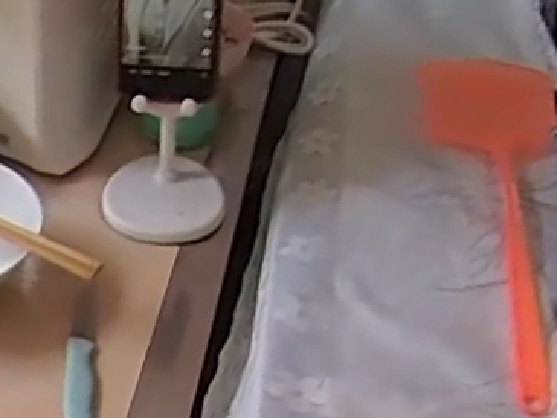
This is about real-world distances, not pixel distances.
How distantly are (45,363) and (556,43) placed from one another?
632 mm

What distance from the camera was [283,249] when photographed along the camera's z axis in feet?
2.474

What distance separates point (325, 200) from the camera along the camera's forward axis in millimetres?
799

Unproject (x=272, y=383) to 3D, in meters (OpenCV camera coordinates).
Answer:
(-0.004, 0.112, 0.615)

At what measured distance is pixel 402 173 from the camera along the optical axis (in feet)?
2.779

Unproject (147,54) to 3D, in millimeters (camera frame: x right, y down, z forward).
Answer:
(-97, -114, 704)

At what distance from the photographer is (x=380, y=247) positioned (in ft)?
2.503

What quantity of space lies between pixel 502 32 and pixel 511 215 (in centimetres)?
29.0

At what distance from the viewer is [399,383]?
64.4 cm

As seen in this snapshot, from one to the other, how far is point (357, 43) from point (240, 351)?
16.29 inches

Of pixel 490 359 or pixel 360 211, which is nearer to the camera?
pixel 490 359

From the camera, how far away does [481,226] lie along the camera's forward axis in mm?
809

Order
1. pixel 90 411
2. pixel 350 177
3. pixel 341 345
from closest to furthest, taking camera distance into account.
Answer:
1. pixel 90 411
2. pixel 341 345
3. pixel 350 177

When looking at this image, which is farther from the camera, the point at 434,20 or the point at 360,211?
the point at 434,20

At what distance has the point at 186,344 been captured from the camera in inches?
41.03

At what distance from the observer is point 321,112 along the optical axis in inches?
36.06

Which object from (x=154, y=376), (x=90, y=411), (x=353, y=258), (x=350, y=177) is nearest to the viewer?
(x=90, y=411)

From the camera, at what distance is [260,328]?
26.58 inches

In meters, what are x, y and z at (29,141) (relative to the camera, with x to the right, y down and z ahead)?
(-0.206, -0.056, 0.785)

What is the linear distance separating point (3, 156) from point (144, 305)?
208 millimetres

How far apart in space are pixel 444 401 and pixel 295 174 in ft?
0.915

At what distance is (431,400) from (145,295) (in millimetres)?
219
